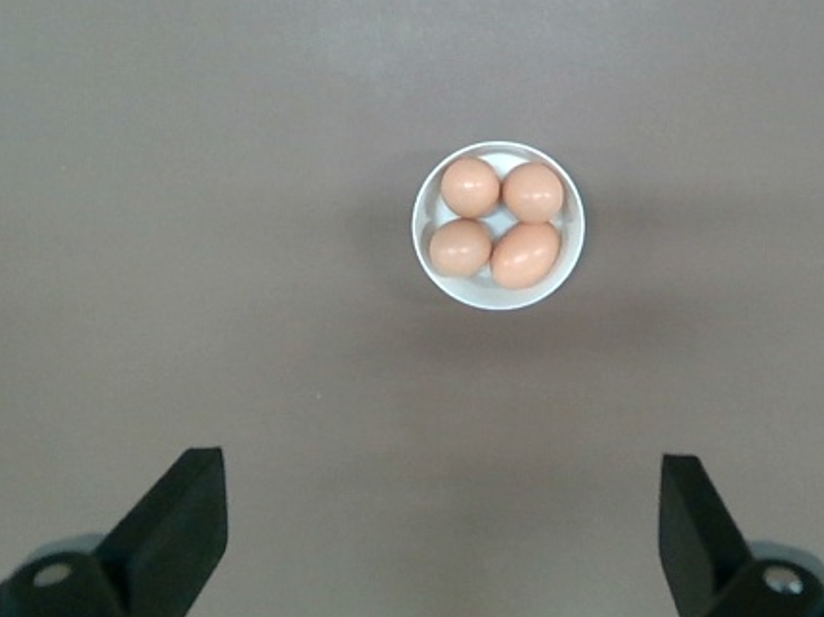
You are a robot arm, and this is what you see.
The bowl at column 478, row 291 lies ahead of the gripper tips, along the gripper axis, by 35.6cm.
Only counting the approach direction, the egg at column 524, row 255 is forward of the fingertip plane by 32.8cm.
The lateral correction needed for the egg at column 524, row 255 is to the right.
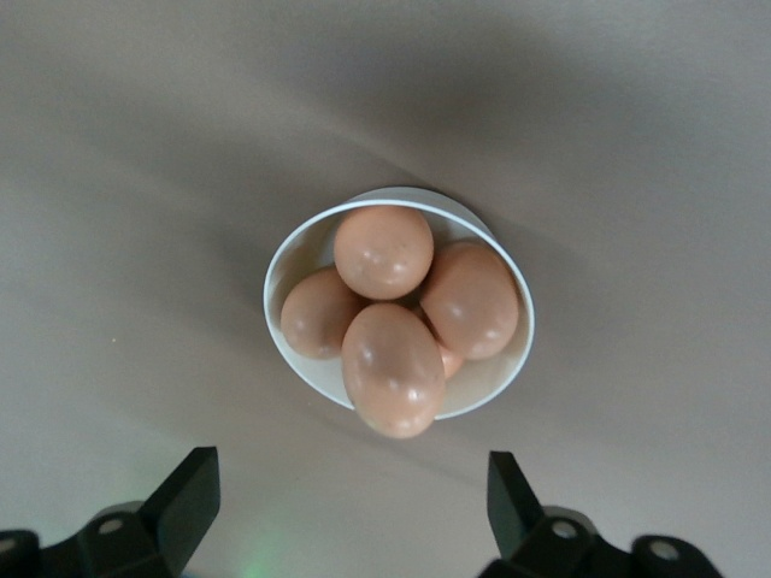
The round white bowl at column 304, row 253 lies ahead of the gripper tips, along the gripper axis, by 5.6cm.
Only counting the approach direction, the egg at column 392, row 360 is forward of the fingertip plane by 2.8cm.
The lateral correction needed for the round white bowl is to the left.
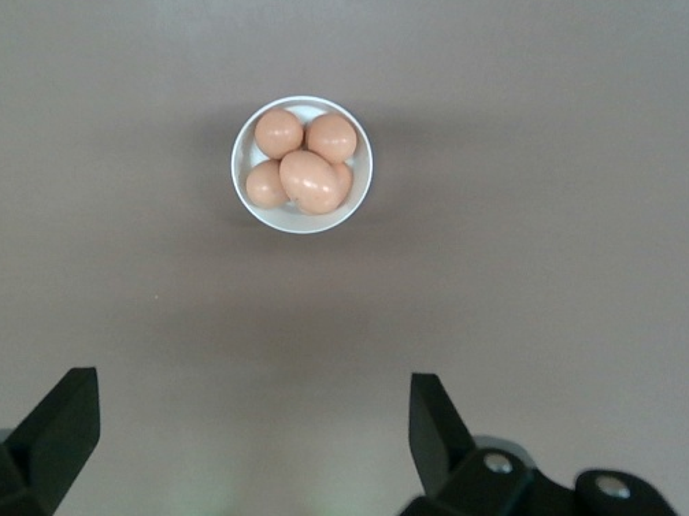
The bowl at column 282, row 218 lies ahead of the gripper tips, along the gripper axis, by 29.8cm.
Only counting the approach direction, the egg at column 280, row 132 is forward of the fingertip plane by 27.4cm.
